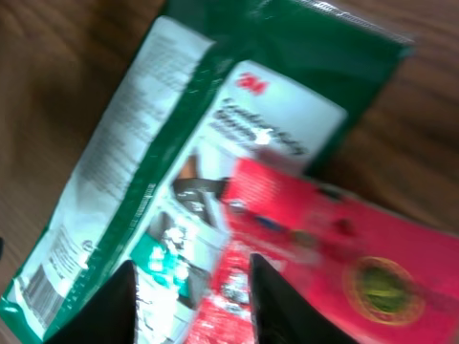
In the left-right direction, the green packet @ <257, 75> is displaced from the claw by 3.9 centimetres right.
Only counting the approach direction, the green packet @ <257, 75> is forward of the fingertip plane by 10.4 centimetres.
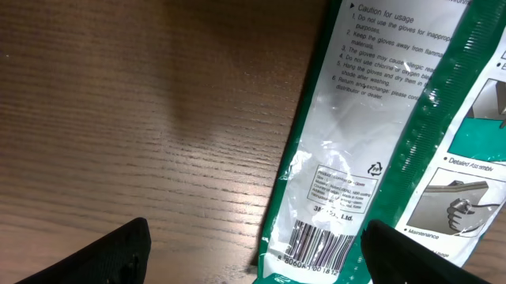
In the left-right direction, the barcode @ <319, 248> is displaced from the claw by 4.0 centimetres right.
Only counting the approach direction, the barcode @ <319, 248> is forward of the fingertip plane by 4.2 centimetres.
